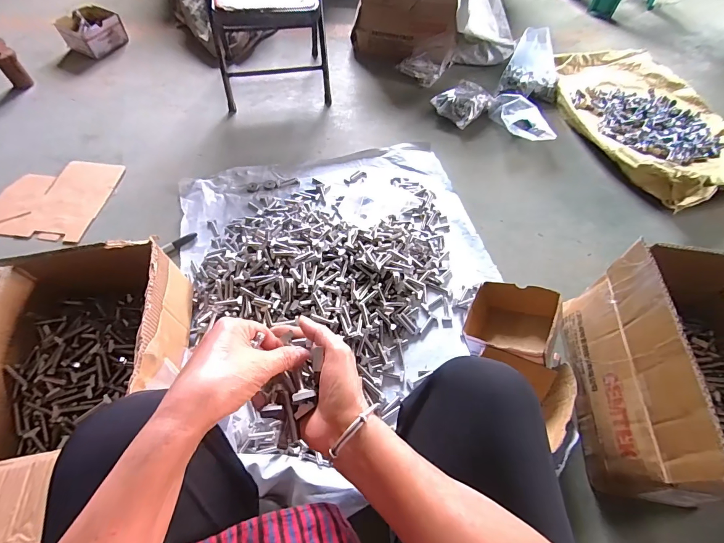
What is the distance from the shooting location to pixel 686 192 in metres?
0.871

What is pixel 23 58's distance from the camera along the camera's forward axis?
1192 mm

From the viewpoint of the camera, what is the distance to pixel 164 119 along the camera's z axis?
1.081 m

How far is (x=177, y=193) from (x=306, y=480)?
0.759 meters

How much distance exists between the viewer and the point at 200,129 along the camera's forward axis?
105.8 cm

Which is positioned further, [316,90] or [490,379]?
[316,90]

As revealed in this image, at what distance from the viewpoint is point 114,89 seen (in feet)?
3.786

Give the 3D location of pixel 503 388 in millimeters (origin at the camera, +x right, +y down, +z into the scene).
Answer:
(134, 111, 333)

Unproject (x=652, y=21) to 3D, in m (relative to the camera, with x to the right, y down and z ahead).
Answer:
(1.261, -1.082, 1.522)

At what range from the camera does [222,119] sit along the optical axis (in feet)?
3.608

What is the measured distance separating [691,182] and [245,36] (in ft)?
4.701

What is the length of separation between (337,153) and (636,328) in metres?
0.798

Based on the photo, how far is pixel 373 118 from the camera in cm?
111.0

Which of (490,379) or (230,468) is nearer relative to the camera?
(230,468)

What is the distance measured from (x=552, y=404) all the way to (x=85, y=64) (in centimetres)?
171.7

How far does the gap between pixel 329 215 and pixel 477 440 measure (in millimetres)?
667

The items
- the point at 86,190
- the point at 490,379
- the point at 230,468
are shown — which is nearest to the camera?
the point at 230,468

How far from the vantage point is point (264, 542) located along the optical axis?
258 millimetres

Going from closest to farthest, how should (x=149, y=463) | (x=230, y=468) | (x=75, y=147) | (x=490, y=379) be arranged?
(x=149, y=463) → (x=230, y=468) → (x=490, y=379) → (x=75, y=147)

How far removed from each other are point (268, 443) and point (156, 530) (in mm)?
405

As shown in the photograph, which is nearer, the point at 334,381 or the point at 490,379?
the point at 334,381

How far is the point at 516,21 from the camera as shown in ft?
5.371

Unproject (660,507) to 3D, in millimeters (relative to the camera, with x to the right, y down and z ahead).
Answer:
(508, 401, 596)
